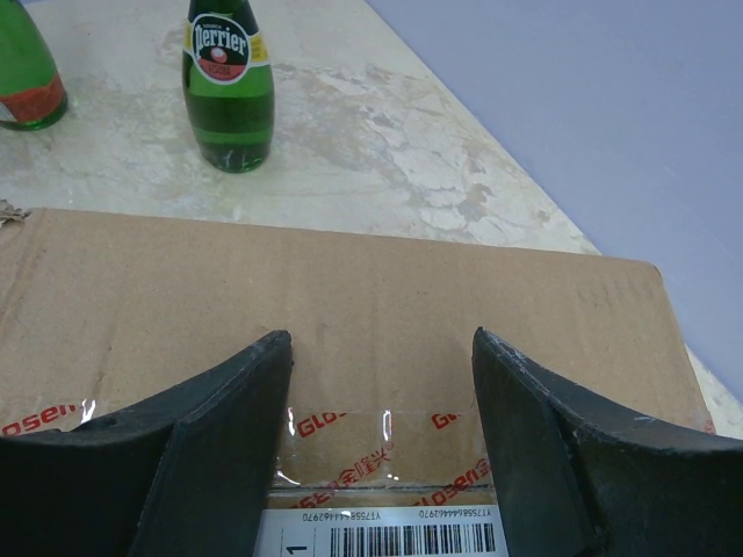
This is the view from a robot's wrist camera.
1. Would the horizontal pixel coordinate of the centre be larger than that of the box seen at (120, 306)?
yes
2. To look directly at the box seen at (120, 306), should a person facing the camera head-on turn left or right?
right
